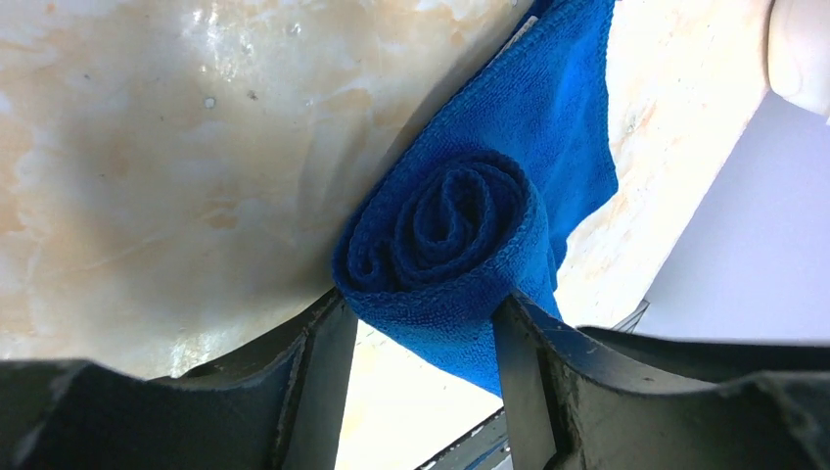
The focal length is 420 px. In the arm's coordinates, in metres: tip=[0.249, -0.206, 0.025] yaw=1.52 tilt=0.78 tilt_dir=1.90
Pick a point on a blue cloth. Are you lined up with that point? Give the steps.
Blue cloth: pixel (459, 227)
Where the gripper would land, going straight down: (421, 290)
Gap right in the picture ≈ 0.009 m
Gap up in the picture ≈ 0.026 m
Picture right, in the arm's axes = (cos(yaw), sin(yaw)) = (cos(1.52), sin(1.52)) = (0.051, 0.999)
Picture up, in the arm's axes = (-sin(yaw), cos(yaw)) = (-0.999, 0.051)
Move = gap right × picture right + gap up × picture up = 0.009 × (0.051, 0.999) + 0.026 × (-0.999, 0.051) = (-0.026, 0.010) m
Goal = tip + move = (0.249, -0.206) + (-0.026, 0.010) = (0.223, -0.196) m
Length of the move = √((-0.026)² + 0.010²) = 0.028 m
Lined up (within 0.02 m)? 0.028 ≥ 0.02, so no
